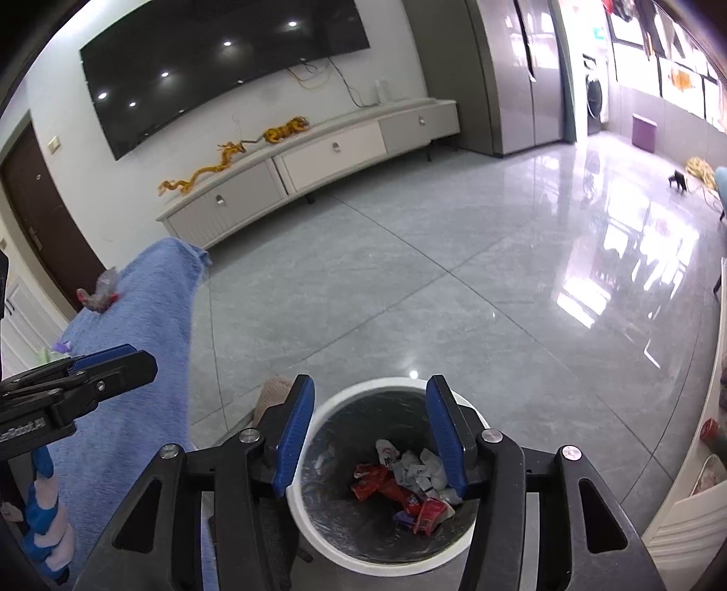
[request] How far off is the bin near (318, 432) from whoever took this picture? Reply in plain English.
[reply] The bin near (318, 432) sits about 32.9 cm away.
[request] I need to know: is the floor near (455, 296) nearer the camera than point (430, 116) is? Answer yes or no.
[reply] Yes
[request] Give the depth of point (435, 198) relative to the camera. Reply in plain English.
[reply] 117.6 cm.
